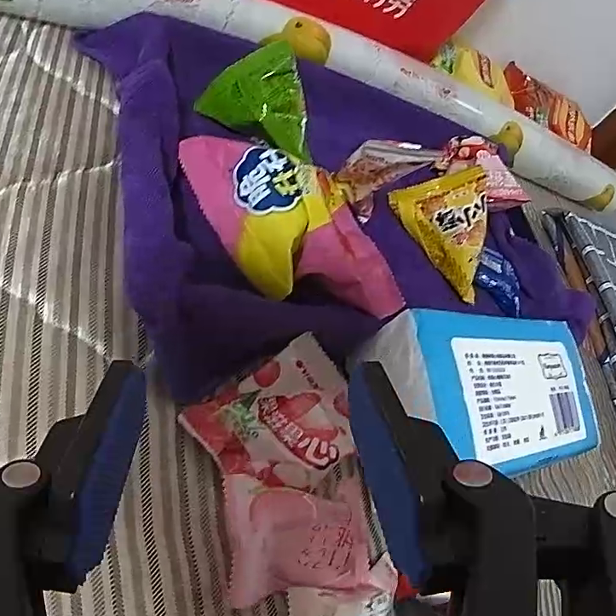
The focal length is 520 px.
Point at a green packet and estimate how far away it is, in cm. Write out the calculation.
Position in the image: (256, 93)
Edges: (254, 129), (291, 47)
Apparent size = sqrt((291 - 254)**2 + (129 - 47)**2) = 90 px
Real size ~ 5.5 cm
Distance = focal length * real size / apparent size = 520 * 5.5 / 90 = 31.8 cm
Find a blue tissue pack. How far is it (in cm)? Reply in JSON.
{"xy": [503, 385], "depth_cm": 23.2}
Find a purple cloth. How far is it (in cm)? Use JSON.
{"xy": [210, 324], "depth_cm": 21.1}
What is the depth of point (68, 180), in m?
0.258
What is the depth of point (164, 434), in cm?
20.9
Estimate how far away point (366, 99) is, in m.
0.391
